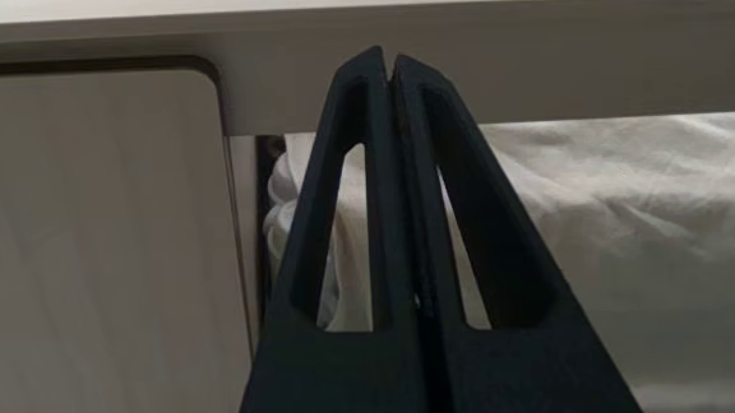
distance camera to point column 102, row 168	0.563 m
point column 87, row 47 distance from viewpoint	0.510 m
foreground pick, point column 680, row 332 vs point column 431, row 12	point column 431, row 12
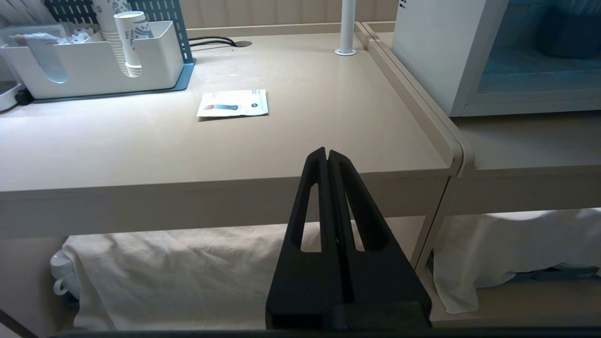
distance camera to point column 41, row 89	0.604 m
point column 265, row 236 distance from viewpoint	0.726 m
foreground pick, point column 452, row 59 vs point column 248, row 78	point column 452, row 59
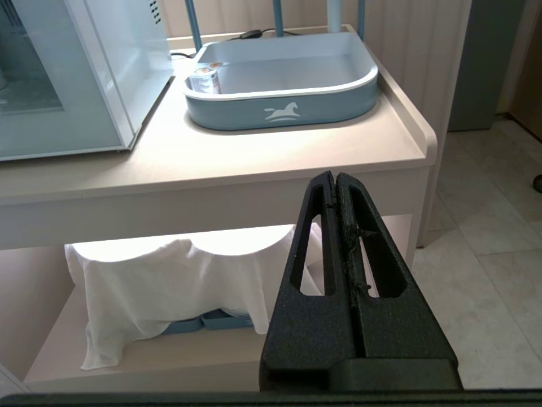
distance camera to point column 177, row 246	0.782 m
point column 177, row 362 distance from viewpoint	0.850 m
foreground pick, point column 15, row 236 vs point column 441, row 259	point column 15, row 236
